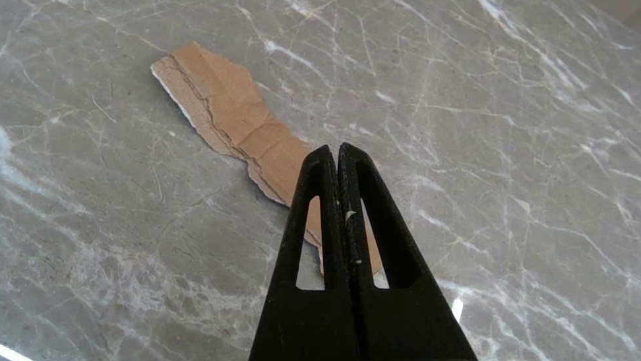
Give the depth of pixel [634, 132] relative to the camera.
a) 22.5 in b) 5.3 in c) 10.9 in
c
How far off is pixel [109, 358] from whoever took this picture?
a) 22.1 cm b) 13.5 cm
b
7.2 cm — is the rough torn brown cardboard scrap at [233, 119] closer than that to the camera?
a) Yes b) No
b
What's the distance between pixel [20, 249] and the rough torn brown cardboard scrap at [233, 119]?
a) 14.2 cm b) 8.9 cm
b
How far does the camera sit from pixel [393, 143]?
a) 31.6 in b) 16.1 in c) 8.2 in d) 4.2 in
c
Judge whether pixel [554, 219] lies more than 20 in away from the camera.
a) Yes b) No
b
